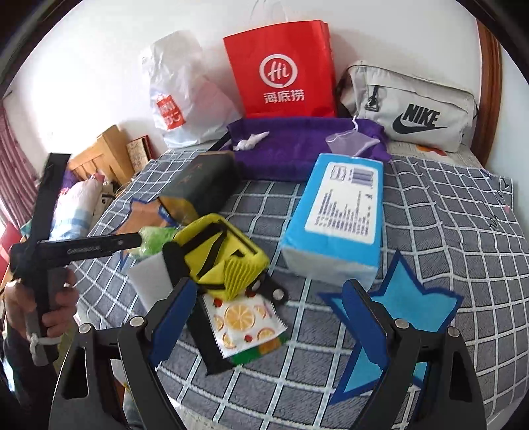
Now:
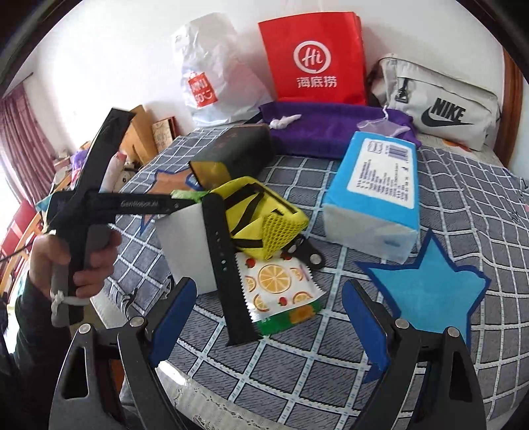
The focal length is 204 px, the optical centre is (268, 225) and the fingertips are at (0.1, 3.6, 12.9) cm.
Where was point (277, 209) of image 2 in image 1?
[239, 249]
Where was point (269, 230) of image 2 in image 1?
[230, 274]
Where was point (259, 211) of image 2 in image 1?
[222, 252]
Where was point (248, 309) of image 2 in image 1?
[218, 347]
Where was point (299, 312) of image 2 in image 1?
[266, 344]
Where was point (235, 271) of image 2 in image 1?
[203, 313]
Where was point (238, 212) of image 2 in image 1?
[203, 253]
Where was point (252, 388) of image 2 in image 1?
[232, 410]
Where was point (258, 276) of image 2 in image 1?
[224, 316]
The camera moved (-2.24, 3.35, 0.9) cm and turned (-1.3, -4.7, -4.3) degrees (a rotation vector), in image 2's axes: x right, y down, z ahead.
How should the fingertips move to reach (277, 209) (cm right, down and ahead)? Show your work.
In image 1: (239, 249)
Lens distortion: small
Corrected for the turn = (239, 249) rotated by (1.3, 4.7, 4.3) degrees = (254, 243)
Parallax in y = 243 - 209 = 34 px
Pixels from centre = 243 - 225 = 18 px
Depth = (focal length · move down - pixels from centre · move ahead) / parallax = (204 · 3.35 - 18 · 0.9) / 34 = (683.4 - 16.2) / 34 = 667.2 / 34 = 19.6 cm
Right of the camera = (x - centre x) · depth / focal length = (277 - 268) · 19.6 / 204 = 0.9 cm
Down from the camera = (y - centre y) · depth / focal length = (209 - 225) · 19.6 / 204 = -1.5 cm
Offset = (right, down, depth) - fingertips = (0.9, -1.5, 19.6) - (0.1, 3.6, 12.9) = (0.8, -5.1, 6.7) cm
If I closed now, would that point be between the fingertips? no
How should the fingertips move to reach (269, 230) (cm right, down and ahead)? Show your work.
In image 1: (230, 274)
Lens distortion: small
Corrected for the turn = (230, 274) rotated by (1.3, 4.7, 4.3) degrees = (244, 266)
Parallax in y = 266 - 230 = 36 px
Pixels from centre = 266 - 225 = 41 px
Depth = (focal length · move down - pixels from centre · move ahead) / parallax = (204 · 3.35 - 41 · 0.9) / 36 = (683.4 - 36.9) / 36 = 646.5 / 36 = 18.0 cm
Right of the camera = (x - centre x) · depth / focal length = (269 - 268) · 18.0 / 204 = 0.1 cm
Down from the camera = (y - centre y) · depth / focal length = (230 - 225) · 18.0 / 204 = 0.4 cm
Offset = (right, down, depth) - fingertips = (0.1, 0.4, 18.0) - (0.1, 3.6, 12.9) = (0.0, -3.2, 5.1) cm
If I closed now, would that point be between the fingertips? no
